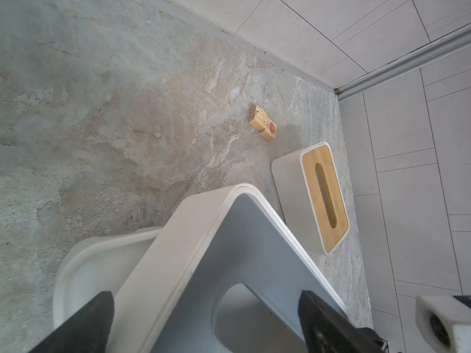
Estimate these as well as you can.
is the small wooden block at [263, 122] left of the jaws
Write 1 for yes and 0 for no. 0
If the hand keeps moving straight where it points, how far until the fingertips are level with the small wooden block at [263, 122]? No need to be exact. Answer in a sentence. For the fingertips to be even with the small wooden block at [263, 122], the arm must advance 12 in.
